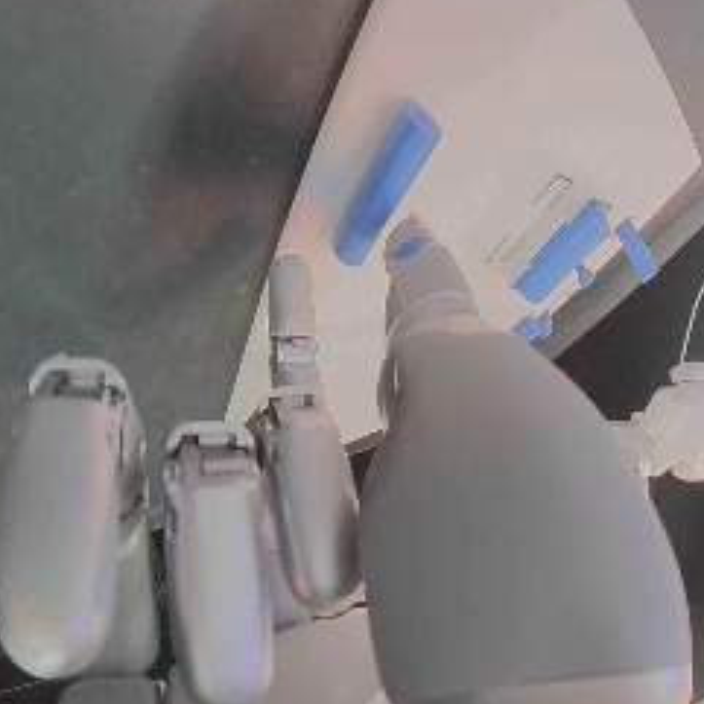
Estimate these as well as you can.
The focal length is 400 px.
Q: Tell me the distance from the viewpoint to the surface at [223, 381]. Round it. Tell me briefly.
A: I'd say 20 centimeters.
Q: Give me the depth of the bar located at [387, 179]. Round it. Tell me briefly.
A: 12 centimeters, roughly.
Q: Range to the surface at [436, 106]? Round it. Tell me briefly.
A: Depth: 12 centimeters.
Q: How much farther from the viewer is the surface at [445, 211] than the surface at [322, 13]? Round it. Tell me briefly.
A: Something like 9 centimeters.
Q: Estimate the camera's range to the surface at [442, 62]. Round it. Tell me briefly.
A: 11 centimeters or so.
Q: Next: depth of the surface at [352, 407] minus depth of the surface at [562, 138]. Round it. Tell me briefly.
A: Approximately 16 centimeters.
